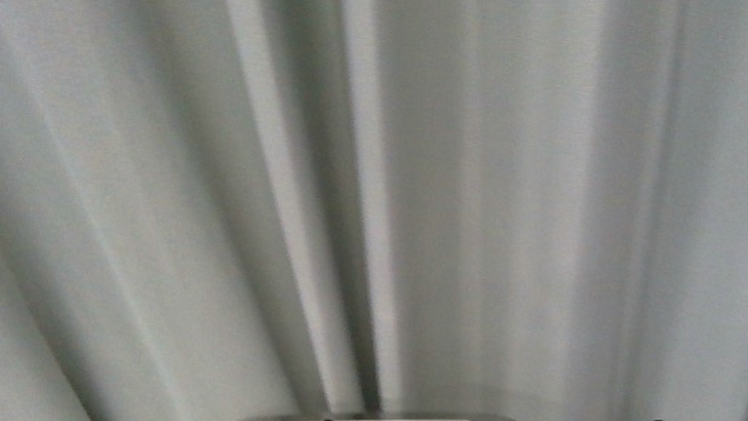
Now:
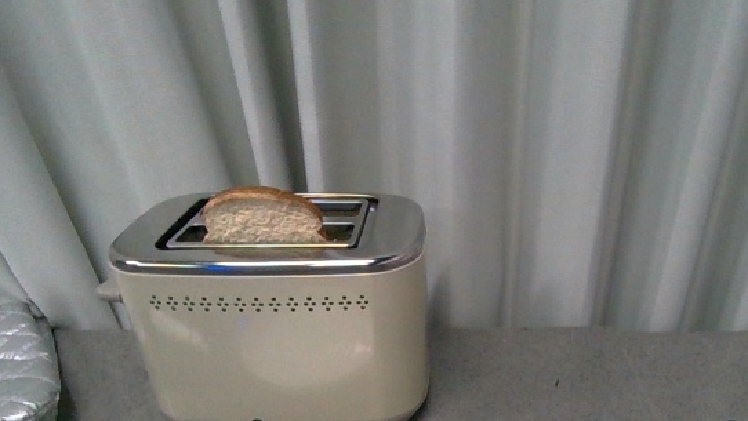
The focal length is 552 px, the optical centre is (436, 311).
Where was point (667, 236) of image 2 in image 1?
out of view
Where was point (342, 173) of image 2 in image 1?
[422, 361]
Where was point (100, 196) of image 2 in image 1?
[125, 391]
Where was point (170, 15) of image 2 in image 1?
[211, 205]
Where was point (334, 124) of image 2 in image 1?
[415, 312]
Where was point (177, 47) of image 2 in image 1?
[219, 240]
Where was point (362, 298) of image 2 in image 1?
out of view
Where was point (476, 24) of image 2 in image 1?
[607, 201]
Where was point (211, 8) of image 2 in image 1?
[262, 189]
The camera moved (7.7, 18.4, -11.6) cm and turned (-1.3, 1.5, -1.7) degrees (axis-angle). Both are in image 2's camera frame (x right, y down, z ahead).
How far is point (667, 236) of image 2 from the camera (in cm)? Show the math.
In image 1: out of view, so can't triangulate
Estimated depth ≈ 62.6 cm
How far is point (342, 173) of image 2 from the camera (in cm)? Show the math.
In image 1: (422, 361)
Lens distortion: small
With the camera's turn undone = (422, 361) rotated by (1.3, -1.5, 1.7) degrees = (406, 348)
Parallax in y = 348 - 173 = 175 px
Pixels from centre = 348 - 311 = 37 px
Depth = (focal length × move down - pixels from centre × move ahead) / parallax = (552 × 18.4 - 37 × (-11.6)) / 175 = (10156.8 - (-429.2)) / 175 = 10586 / 175 = 60.5 cm
